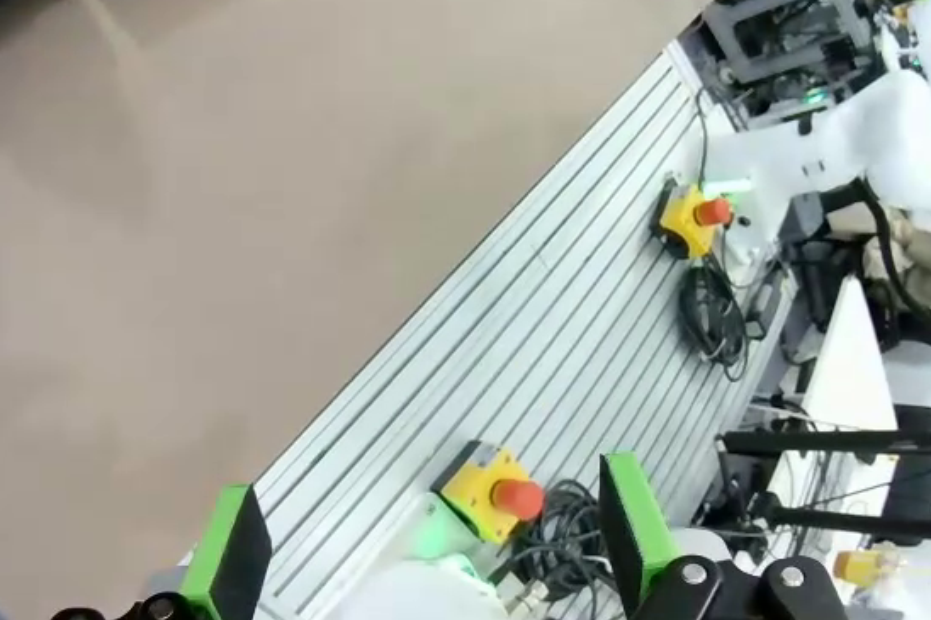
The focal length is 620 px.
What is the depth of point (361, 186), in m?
0.443
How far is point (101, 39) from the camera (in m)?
0.342
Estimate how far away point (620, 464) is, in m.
0.132
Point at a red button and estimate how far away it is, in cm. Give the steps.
Pixel: (515, 496)
Edge pixels: (491, 497), (542, 502)
Apparent span = sqrt((542 - 491)^2 + (502 - 497)^2) = 51 px
Physical span: about 4.9 cm
Distance = focal length * physical span / apparent span = 620 * 4.9 / 51 = 59.6 cm
